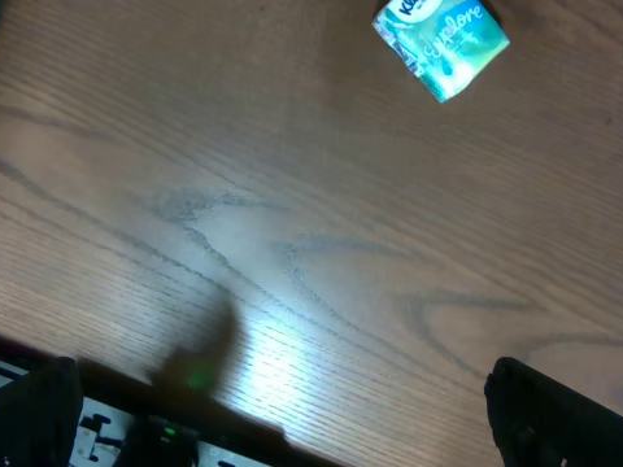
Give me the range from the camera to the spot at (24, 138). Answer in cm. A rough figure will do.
32cm.
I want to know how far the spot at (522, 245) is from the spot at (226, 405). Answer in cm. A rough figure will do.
28cm.
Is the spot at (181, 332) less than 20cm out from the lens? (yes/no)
No.
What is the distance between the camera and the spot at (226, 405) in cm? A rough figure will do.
37cm.
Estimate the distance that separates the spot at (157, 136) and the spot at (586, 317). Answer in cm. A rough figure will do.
37cm.
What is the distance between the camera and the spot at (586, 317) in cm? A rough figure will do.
36cm.
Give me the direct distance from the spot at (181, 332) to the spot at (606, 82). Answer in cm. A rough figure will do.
38cm.
